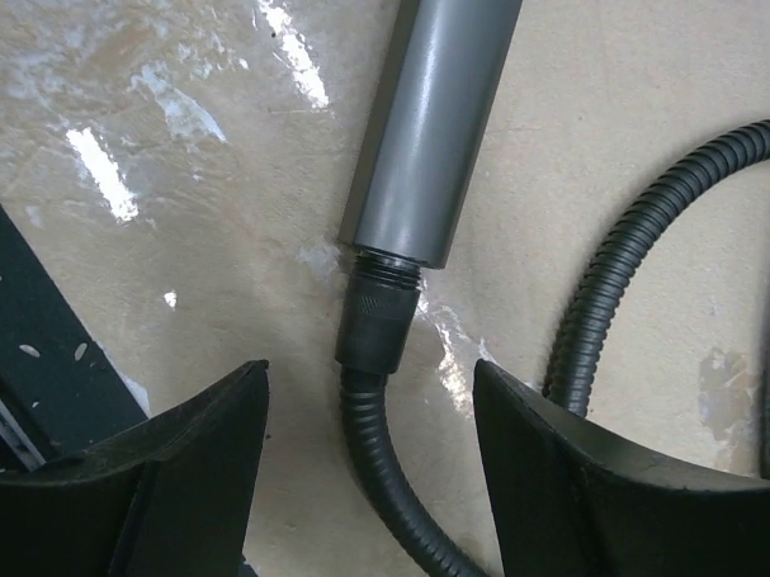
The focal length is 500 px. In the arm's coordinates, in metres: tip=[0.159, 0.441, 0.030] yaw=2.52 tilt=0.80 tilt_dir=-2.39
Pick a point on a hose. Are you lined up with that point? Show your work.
Hose: pixel (383, 496)
Going straight down, the gripper lands at: (369, 372)
Error right in the picture ≈ 0.006 m
Error up in the picture ≈ -0.043 m
Picture right, in the arm's axes = (cos(yaw), sin(yaw)) = (cos(2.52), sin(2.52)) = (-0.813, 0.582)
Picture up, in the arm's axes = (-sin(yaw), cos(yaw)) = (-0.582, -0.813)
Move = error right · picture right + error up · picture up = 0.006 · (-0.813, 0.582) + (-0.043) · (-0.582, -0.813) = (0.020, 0.038) m
New position = tip + move = (0.159, 0.441) + (0.020, 0.038) = (0.179, 0.479) m
Length of the move = √(0.020² + 0.038²) = 0.043 m
Lined up (within 0.02 m)? 0.043 ≥ 0.02, so no
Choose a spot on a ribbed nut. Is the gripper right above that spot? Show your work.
Ribbed nut: pixel (376, 316)
Going straight down, the gripper lands at: (369, 372)
Error right in the picture ≈ 0.001 m
Error up in the picture ≈ 0.017 m
Picture right, in the arm's axes = (cos(yaw), sin(yaw)) = (cos(2.52), sin(2.52)) = (-0.813, 0.582)
Picture up, in the arm's axes = (-sin(yaw), cos(yaw)) = (-0.582, -0.813)
Move = error right · picture right + error up · picture up = 0.001 · (-0.813, 0.582) + 0.017 · (-0.582, -0.813) = (-0.011, -0.013) m
New position = tip + move = (0.159, 0.441) + (-0.011, -0.013) = (0.148, 0.428) m
Length of the move = √((-0.011)² + (-0.013)²) = 0.017 m
Lined up (within 0.02 m)? 0.017 < 0.02, so yes
